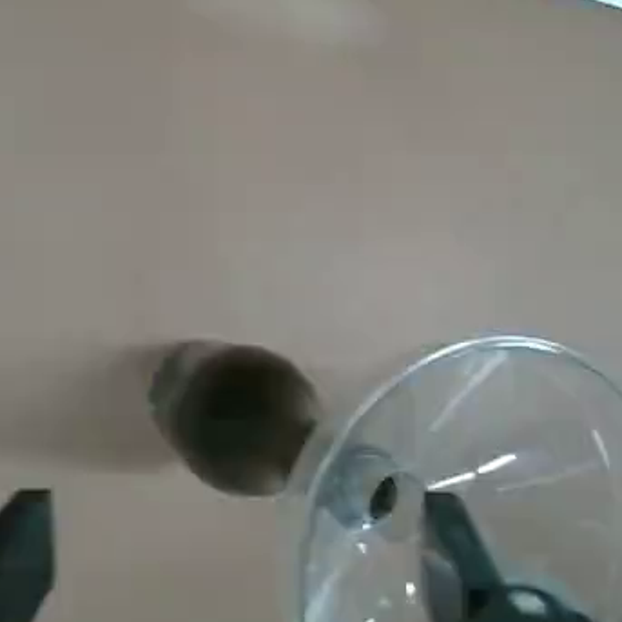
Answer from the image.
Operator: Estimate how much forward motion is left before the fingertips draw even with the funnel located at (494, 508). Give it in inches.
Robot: 7.7 inches
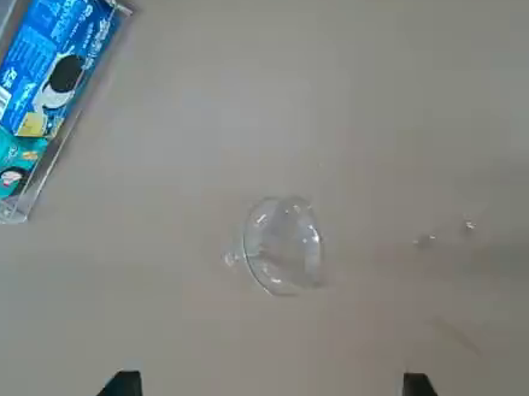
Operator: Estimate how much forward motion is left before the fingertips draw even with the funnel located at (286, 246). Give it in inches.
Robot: 16.3 inches
